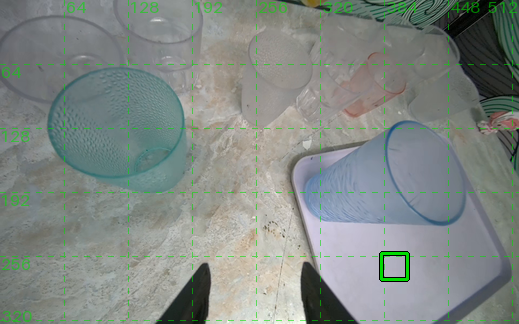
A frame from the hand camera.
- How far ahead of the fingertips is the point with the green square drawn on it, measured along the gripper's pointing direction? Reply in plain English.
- It's 11.8 centimetres.
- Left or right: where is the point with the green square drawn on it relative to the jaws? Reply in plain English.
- Right, no doubt.
